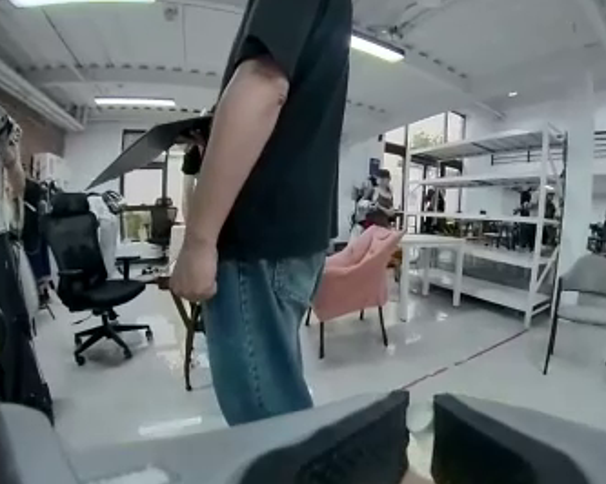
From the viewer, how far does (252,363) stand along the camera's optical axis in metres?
0.592

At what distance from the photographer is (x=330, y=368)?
5.743ft

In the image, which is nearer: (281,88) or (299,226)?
(281,88)

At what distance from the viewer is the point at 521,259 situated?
1.999 metres

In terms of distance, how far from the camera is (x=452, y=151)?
3.098 metres

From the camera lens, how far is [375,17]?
7.487ft

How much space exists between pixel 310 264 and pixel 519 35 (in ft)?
10.463

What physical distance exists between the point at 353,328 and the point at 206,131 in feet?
6.574

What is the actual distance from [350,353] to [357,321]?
1.964ft

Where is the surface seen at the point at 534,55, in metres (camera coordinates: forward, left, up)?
(2.021, -2.322, 2.220)

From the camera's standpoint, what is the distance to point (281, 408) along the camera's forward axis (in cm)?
61.5

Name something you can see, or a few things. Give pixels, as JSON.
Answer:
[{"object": "thin pale straw", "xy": [421, 448]}]

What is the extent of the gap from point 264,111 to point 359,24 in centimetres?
287.5

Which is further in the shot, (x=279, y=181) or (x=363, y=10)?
(x=363, y=10)

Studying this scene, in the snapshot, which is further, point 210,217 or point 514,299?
point 514,299

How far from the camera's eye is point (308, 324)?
8.114ft

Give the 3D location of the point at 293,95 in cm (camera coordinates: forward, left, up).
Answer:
(51.4, 3.0, 27.4)

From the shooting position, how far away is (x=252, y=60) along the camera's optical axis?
43.6cm
